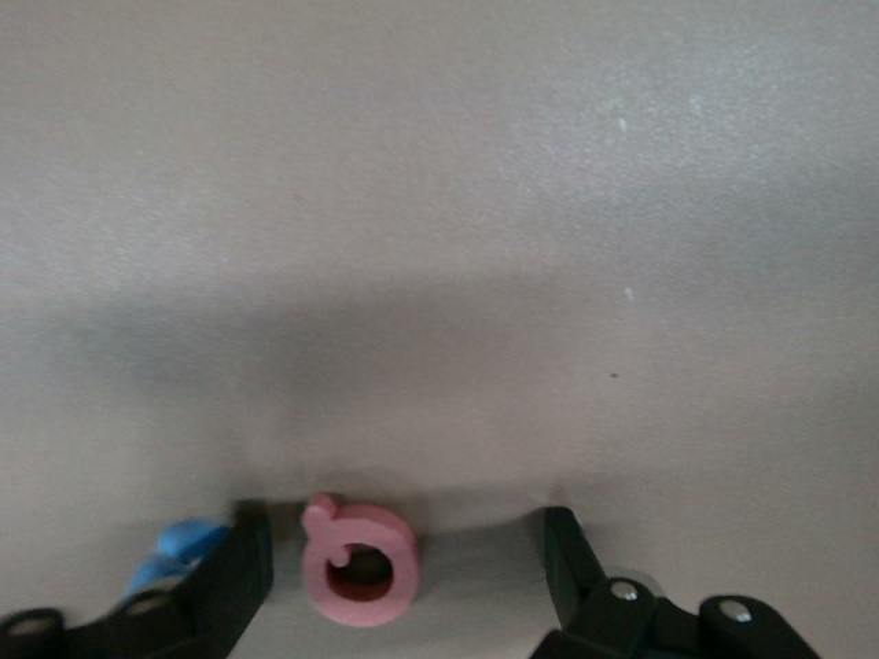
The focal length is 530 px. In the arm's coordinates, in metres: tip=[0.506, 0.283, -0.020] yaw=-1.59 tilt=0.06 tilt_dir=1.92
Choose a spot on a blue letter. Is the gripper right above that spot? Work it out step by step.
Blue letter: pixel (176, 545)
Where the gripper would land: (407, 525)
Error right in the image ≈ -0.057 m
Error up in the image ≈ 0.008 m, after correcting for the viewing angle (in raw pixels, the point is below the landing spot)
Image right, in the arm's axes = (cos(yaw), sin(yaw)) = (cos(-1.59), sin(-1.59)) = (-0.019, -1.000)
Image up, in the arm's axes = (-sin(yaw), cos(yaw)) = (1.000, -0.019)
Move = error right × image right + error up × image up = -0.057 × (-0.019, -1.000) + 0.008 × (1.000, -0.019) = (0.009, 0.057) m
New position = tip + move = (0.506, 0.283) + (0.009, 0.057) = (0.515, 0.340) m
Length of the move = √(0.009² + 0.057²) = 0.058 m
Lined up (within 0.02 m)? 0.058 ≥ 0.02, so no
